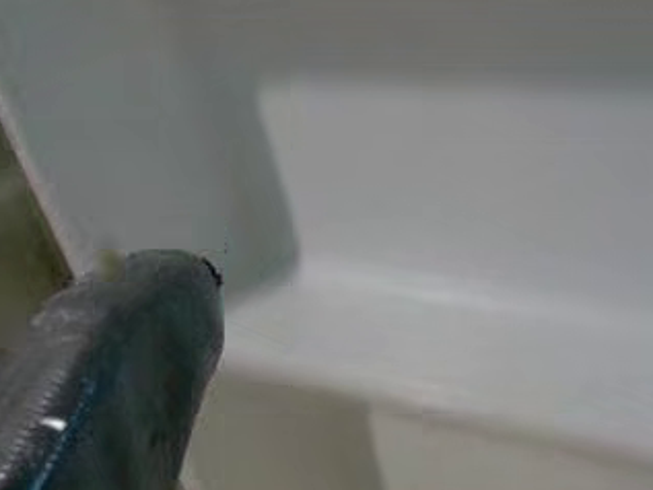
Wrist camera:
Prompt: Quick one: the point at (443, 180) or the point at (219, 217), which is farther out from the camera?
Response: the point at (219, 217)

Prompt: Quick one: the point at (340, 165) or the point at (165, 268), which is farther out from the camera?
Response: the point at (340, 165)

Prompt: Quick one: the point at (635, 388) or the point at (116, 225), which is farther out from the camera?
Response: the point at (116, 225)

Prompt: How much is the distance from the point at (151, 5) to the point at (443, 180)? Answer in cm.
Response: 14.8 centimeters

